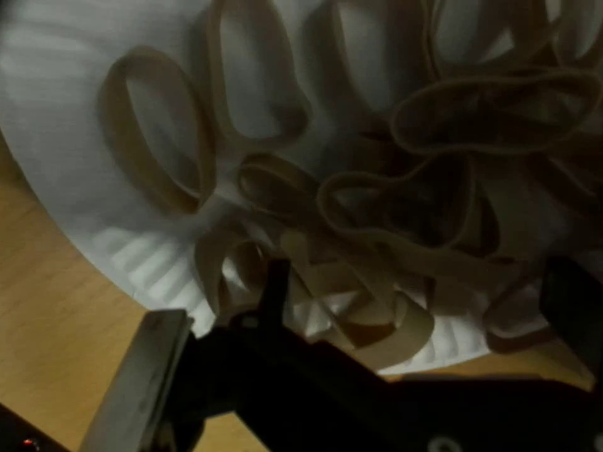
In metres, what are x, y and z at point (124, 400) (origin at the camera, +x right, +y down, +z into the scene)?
(-0.035, 0.034, 0.093)

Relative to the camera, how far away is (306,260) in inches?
6.45

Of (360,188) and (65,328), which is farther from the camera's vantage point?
(65,328)

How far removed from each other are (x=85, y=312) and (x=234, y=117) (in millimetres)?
114

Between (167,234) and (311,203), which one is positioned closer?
(311,203)

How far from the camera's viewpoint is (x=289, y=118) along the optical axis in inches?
6.20

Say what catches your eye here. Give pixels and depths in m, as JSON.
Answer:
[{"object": "plate", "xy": [55, 138], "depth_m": 0.166}]

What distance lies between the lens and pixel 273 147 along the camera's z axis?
16.2cm

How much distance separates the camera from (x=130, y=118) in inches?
6.33

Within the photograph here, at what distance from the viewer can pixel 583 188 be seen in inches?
5.76

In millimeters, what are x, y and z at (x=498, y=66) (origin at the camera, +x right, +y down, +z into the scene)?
(62, -50, 141)

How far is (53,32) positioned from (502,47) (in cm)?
13.9

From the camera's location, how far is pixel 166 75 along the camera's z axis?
15.3 centimetres

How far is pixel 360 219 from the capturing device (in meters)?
0.162

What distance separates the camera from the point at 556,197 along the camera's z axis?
150 mm

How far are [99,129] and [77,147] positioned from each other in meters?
0.011

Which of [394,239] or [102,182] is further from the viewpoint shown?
[102,182]

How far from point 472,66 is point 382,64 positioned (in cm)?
2.9
